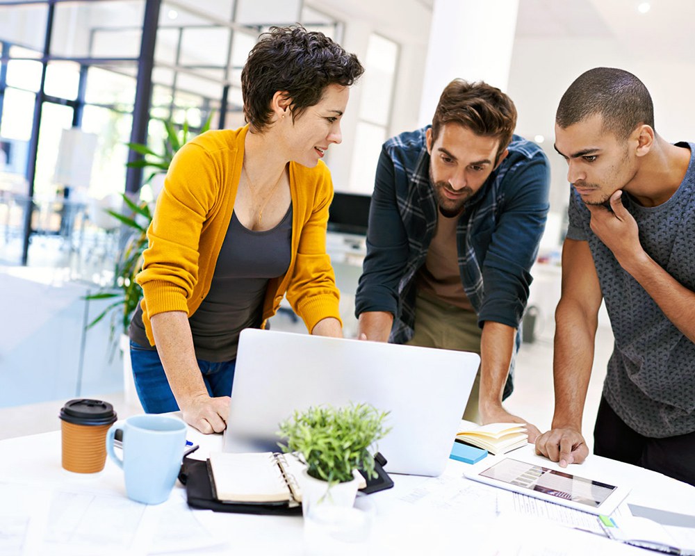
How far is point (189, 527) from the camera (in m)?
0.932
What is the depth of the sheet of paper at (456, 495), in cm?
118.6
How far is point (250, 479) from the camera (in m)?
1.062
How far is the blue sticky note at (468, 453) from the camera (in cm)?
138.9
